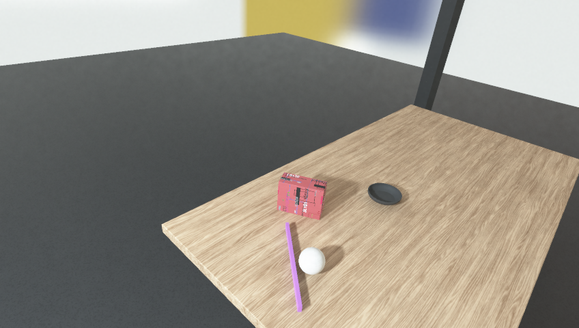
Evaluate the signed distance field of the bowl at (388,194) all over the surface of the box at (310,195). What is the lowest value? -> 0.15 m
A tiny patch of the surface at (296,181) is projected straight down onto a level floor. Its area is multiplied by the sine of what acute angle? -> 89 degrees
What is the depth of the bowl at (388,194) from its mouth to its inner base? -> 0.02 m
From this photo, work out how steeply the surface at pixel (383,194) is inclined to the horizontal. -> 1 degree
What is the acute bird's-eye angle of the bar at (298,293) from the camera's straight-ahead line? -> 9 degrees
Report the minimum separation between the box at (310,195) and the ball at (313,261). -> 0.15 m
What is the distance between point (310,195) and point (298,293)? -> 0.27 m
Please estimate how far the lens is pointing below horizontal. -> 31 degrees
